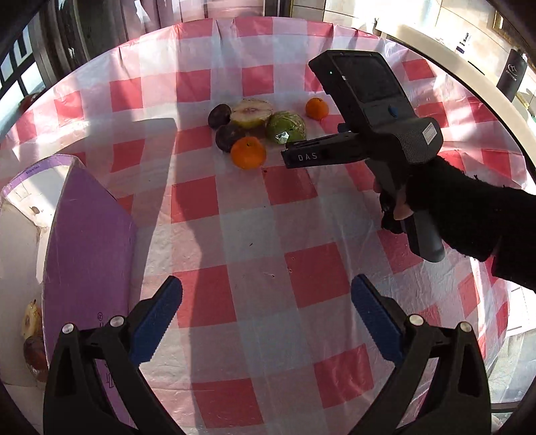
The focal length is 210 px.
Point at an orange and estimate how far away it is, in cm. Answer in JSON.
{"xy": [248, 153], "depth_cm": 22.4}
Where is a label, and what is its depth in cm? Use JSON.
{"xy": [428, 133], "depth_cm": 10.8}
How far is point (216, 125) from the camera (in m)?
0.272
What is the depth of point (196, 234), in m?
0.206
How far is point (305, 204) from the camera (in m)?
0.228
